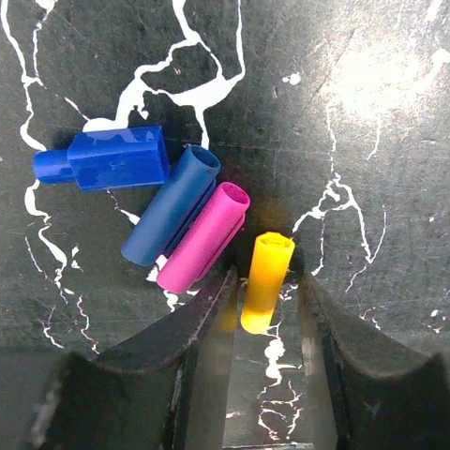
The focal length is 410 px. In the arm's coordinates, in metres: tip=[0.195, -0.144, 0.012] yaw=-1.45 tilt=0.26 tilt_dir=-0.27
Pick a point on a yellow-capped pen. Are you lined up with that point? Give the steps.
Yellow-capped pen: pixel (274, 247)
Going straight down, the gripper lands at: (265, 280)
Offset right in the picture ≈ 0.002 m
Offset up in the picture ≈ 0.022 m
Picture right, in the arm's axes = (cos(yaw), sin(yaw)) = (cos(-1.45), sin(-1.45)) = (0.121, -0.993)
Picture up, in the arm's axes = (-sin(yaw), cos(yaw)) = (0.993, 0.121)
Move = offset right × picture right + offset up × picture up = 0.002 × (0.121, -0.993) + 0.022 × (0.993, 0.121) = (0.022, 0.001) m
Target = tip + move = (0.195, -0.144) + (0.022, 0.001) = (0.217, -0.143) m
Length of the move = √(0.022² + 0.001²) = 0.022 m
Lined up (within 0.02 m)? 0.022 ≥ 0.02, so no
